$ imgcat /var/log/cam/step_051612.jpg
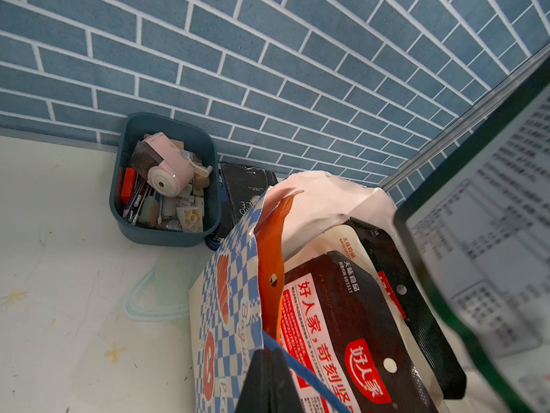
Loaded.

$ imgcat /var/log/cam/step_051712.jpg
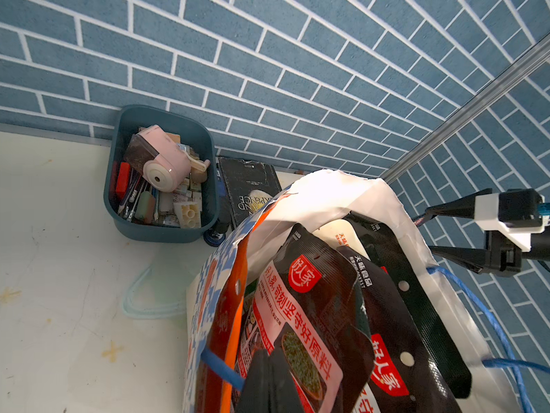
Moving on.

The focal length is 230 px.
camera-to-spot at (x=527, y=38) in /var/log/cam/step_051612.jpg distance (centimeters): 54
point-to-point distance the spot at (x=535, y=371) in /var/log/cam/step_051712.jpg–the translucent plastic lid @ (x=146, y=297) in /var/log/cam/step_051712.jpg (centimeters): 89
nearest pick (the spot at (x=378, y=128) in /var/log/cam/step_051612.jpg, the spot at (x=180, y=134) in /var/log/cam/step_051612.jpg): spot at (x=180, y=134) in /var/log/cam/step_051612.jpg
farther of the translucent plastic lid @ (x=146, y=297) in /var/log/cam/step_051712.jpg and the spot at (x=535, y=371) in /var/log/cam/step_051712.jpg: spot at (x=535, y=371) in /var/log/cam/step_051712.jpg
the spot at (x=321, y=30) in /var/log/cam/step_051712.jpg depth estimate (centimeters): 41
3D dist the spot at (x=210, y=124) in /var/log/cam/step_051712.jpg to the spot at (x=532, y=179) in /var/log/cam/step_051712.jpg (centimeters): 77
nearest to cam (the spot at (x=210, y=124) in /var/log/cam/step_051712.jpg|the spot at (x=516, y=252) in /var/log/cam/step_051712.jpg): spot at (x=516, y=252) in /var/log/cam/step_051712.jpg
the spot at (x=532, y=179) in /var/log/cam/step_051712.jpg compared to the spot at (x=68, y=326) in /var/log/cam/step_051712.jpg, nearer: spot at (x=68, y=326) in /var/log/cam/step_051712.jpg
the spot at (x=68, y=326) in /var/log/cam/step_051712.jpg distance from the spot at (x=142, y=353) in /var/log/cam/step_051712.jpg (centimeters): 10
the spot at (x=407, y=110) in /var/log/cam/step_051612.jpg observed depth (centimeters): 62
